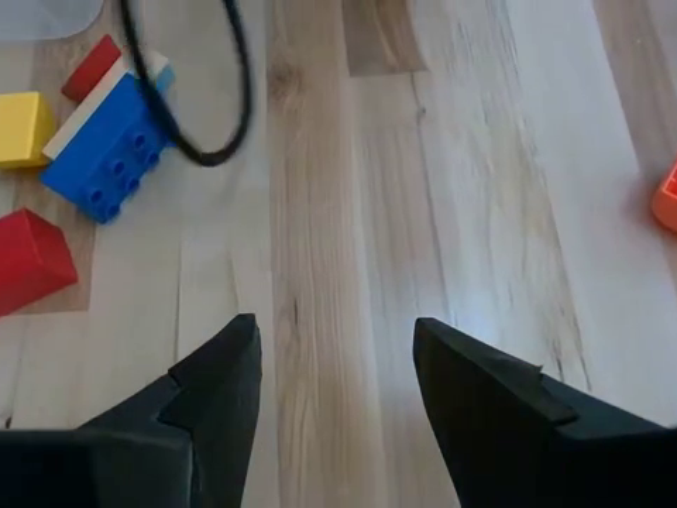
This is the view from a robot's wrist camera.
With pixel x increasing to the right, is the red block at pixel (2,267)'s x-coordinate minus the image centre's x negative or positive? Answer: negative
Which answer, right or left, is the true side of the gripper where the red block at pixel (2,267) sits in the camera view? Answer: left
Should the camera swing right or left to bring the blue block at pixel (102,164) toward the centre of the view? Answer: left
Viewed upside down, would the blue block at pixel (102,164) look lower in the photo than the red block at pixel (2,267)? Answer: yes
